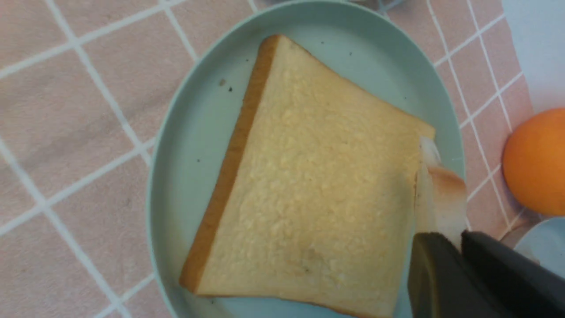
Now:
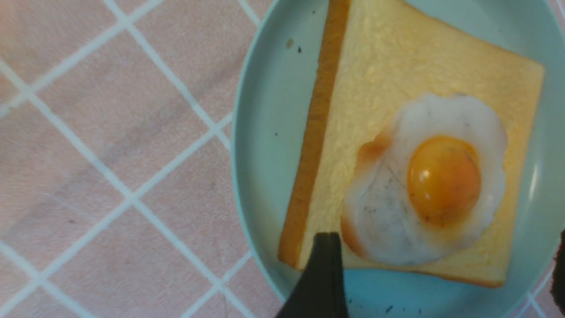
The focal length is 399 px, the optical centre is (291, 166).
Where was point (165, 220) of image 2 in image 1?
[73, 231]
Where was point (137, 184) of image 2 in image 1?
[51, 192]
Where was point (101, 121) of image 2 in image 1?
[28, 125]
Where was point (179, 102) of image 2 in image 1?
[110, 121]
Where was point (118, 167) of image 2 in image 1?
[36, 172]
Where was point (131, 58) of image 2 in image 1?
[71, 73]
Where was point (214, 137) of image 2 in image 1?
[138, 155]
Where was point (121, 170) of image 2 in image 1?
[38, 175]
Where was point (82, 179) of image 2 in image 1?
out of view
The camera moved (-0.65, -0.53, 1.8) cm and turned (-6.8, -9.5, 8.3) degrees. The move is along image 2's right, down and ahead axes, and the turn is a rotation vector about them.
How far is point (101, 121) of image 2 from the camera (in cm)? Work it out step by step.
In image 1: (28, 125)
Lens distortion: small
With the camera's turn undone = (28, 125) rotated by (6.8, 9.5, -8.3) degrees = (105, 114)
Shift in y = 114 - 121 = -7 px, too small to triangulate
Depth by eye ≈ 15.0 cm
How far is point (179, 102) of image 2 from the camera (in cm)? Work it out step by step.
In image 1: (110, 121)
Lens distortion: small
With the camera's turn undone = (110, 121) rotated by (6.8, 9.5, -8.3) degrees = (175, 97)
Shift in y = 97 - 102 = -5 px, too small to triangulate
Depth by eye ≈ 16.1 cm
